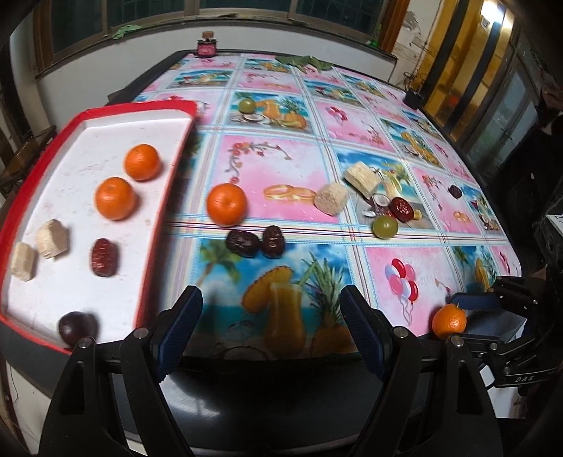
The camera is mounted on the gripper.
Width-wise, the dark date at <272, 237> comes in at 1.7 cm.
The physical length of the dark date at <272, 237> comes to roughly 2.6 cm.
Comparing the shallow red-edged white tray and the dark date at <272, 237>, the more distant object is the shallow red-edged white tray.
